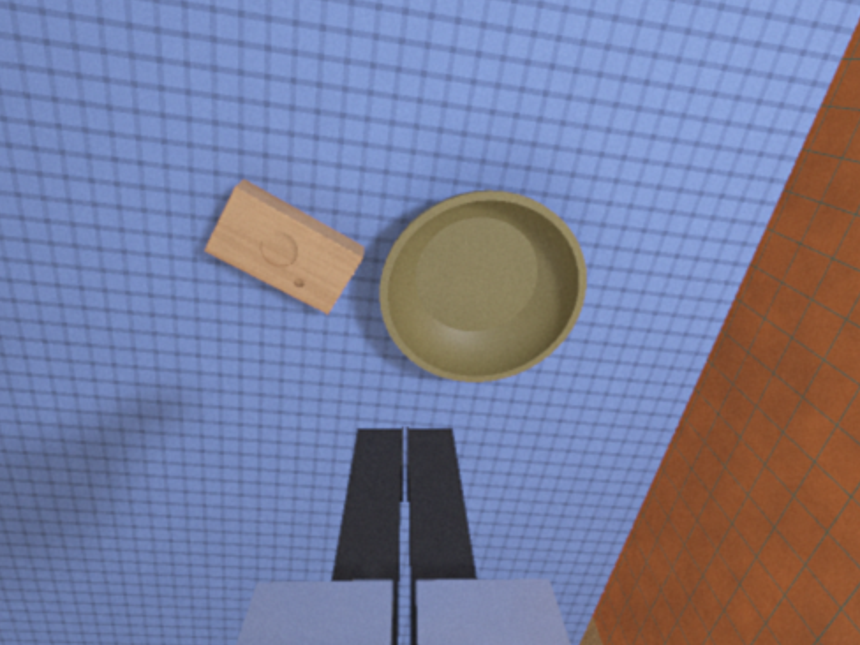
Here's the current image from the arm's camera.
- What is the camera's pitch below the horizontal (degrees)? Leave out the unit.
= 62
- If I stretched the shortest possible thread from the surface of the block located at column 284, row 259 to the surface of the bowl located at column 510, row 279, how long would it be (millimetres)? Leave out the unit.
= 15
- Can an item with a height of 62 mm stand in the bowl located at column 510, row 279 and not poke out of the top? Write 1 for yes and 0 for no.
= 0
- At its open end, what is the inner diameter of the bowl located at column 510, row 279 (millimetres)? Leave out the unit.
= 119
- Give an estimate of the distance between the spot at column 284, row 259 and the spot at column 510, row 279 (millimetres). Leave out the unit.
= 147
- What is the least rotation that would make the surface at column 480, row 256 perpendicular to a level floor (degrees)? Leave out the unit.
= 90
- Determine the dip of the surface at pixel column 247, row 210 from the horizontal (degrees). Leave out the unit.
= 0
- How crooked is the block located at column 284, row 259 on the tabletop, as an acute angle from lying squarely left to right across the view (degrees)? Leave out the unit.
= 33
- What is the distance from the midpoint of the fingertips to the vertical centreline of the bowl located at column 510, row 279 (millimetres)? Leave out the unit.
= 67
